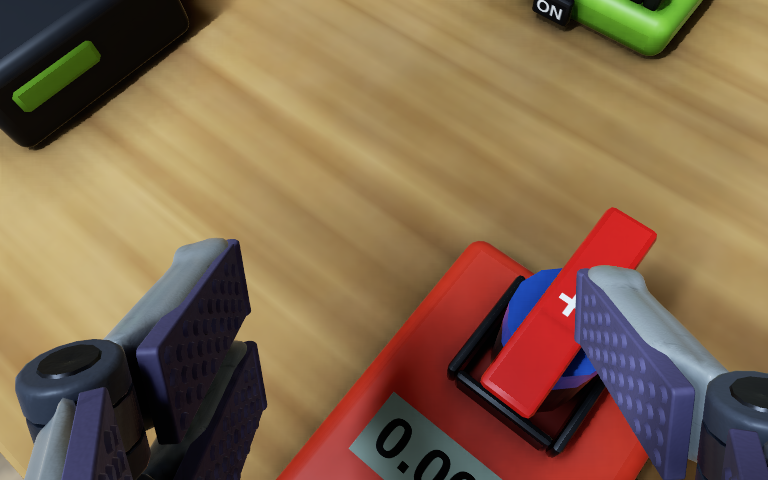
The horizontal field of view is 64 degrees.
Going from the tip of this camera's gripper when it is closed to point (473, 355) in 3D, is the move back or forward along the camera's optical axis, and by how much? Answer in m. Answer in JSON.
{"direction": "forward", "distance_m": 0.099}

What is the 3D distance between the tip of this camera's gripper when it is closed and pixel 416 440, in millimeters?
104

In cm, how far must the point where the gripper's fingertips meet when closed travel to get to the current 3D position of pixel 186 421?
5.0

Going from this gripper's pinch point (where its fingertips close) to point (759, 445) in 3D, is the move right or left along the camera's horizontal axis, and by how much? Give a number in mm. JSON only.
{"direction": "right", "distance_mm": 44}

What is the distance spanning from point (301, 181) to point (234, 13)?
0.124m

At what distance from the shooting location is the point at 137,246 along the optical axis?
0.977 feet

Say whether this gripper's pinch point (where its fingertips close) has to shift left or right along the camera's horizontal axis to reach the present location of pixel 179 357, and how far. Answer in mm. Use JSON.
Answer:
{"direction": "left", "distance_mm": 40}

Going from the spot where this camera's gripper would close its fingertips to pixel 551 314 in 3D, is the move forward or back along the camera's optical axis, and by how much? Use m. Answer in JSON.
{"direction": "forward", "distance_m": 0.035}

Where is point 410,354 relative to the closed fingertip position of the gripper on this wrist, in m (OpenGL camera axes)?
(0.003, -0.021, -0.105)

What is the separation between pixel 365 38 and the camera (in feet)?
1.129

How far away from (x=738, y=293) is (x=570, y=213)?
0.079 m

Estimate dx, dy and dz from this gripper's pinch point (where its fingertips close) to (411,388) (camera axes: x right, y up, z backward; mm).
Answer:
(4, -33, -100)

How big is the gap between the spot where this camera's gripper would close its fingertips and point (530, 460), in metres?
0.112

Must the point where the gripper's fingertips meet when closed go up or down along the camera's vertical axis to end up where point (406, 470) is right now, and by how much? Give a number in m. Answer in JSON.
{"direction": "down", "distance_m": 0.059}

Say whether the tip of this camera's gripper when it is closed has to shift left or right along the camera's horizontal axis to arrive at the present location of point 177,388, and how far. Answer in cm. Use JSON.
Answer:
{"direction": "left", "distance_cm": 4.0}

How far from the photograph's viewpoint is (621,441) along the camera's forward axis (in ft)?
0.714

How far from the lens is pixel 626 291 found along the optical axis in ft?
0.411

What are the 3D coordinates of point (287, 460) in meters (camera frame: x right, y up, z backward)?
(-0.039, -0.090, -0.251)

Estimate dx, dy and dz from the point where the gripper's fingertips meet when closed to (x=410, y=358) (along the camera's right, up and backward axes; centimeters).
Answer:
(0.3, -2.3, -10.5)

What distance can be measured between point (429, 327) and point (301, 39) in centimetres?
19.3
